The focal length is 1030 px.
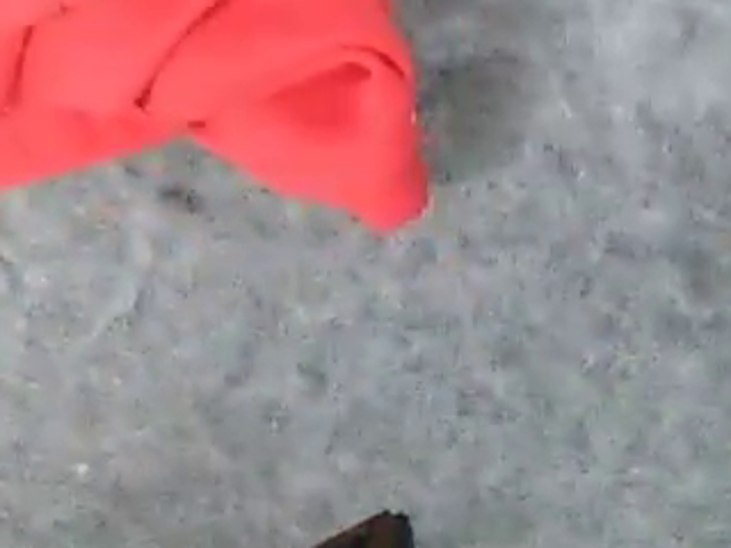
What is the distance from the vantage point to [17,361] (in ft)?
0.668

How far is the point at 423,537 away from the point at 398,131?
3.79 inches

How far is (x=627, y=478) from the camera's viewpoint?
200mm

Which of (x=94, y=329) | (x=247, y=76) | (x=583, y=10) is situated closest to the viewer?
(x=247, y=76)

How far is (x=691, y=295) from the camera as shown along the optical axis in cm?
18.7

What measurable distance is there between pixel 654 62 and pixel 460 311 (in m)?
0.056

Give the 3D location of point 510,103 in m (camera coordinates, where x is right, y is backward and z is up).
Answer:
(0.025, -0.180, 0.029)

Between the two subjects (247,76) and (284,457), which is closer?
(247,76)

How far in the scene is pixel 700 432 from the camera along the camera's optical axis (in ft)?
0.642

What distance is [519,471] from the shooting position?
0.663 ft

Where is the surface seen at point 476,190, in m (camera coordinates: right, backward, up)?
(0.020, -0.185, 0.015)

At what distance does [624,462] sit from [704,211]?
0.173 feet

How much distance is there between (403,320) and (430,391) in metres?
0.015

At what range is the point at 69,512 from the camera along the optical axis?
213 millimetres

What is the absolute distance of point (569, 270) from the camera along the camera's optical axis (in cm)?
18.8

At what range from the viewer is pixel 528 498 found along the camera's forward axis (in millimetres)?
204

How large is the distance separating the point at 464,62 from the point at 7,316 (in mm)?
96

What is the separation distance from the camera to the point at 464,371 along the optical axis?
0.196 m

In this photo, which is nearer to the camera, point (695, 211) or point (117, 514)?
point (695, 211)

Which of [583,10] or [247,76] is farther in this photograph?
[583,10]

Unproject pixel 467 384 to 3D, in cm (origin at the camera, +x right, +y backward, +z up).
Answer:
(1.9, -19.7, -2.1)

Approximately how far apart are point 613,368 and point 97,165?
0.100 metres

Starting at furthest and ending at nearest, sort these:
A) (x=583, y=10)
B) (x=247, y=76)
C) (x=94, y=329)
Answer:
(x=94, y=329) > (x=583, y=10) > (x=247, y=76)
